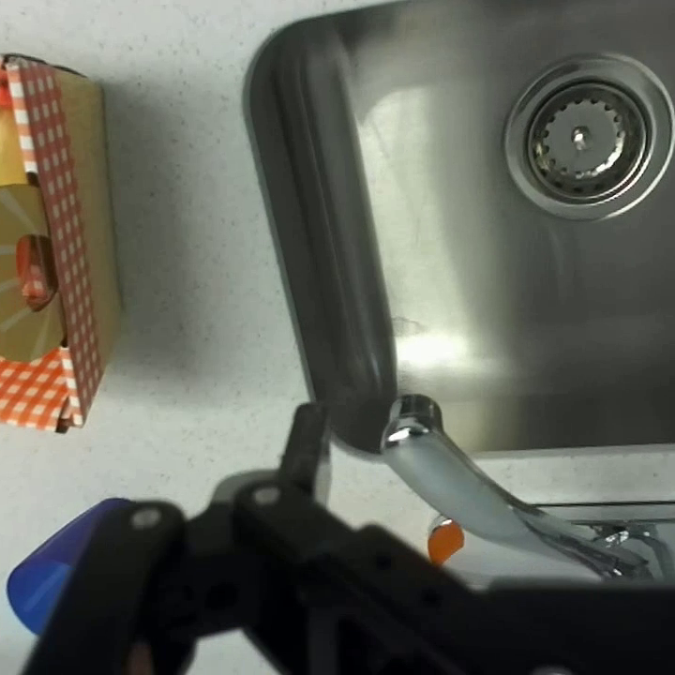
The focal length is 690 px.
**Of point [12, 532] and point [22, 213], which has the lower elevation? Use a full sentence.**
Of point [12, 532] and point [22, 213], point [12, 532] is lower.

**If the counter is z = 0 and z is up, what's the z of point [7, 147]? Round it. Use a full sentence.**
Measured up from the counter, point [7, 147] is at 4 inches.

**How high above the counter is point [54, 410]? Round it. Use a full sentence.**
Relative to the counter, the height of point [54, 410] is 4 inches.

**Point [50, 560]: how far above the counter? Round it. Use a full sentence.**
Relative to the counter, the height of point [50, 560] is 3 inches.

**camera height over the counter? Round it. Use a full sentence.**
The lens's height over the counter is 14 inches.

